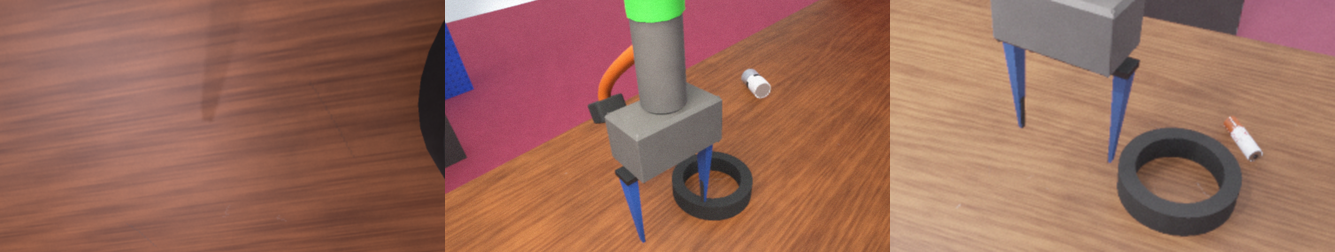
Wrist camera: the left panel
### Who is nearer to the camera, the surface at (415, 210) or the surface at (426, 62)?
surface at (426, 62)

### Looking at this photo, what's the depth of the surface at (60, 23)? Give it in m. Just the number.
0.137

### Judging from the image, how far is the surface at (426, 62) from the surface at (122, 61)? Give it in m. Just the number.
0.096

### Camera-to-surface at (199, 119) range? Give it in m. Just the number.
0.148

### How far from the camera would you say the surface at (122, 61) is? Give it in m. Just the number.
0.141

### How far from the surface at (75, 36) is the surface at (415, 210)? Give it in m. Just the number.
0.135

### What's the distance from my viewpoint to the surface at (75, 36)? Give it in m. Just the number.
0.139

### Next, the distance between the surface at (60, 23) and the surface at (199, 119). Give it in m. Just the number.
0.052

